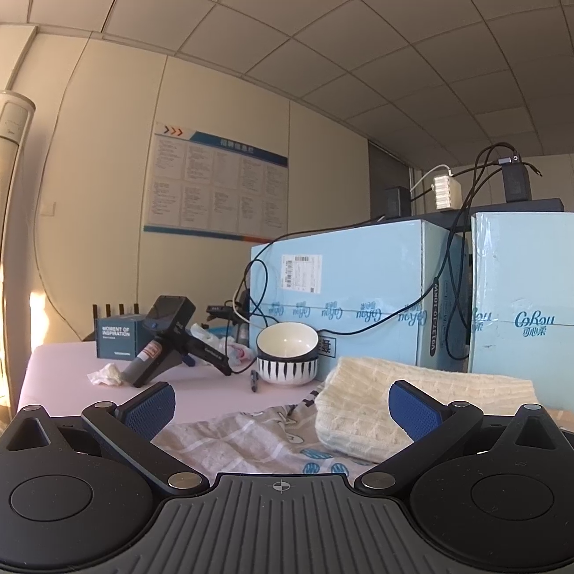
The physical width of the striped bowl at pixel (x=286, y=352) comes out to 10.6 cm.
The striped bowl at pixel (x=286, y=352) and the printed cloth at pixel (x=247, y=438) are 30.0 cm apart.
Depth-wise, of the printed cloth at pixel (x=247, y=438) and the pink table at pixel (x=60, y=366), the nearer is the printed cloth.
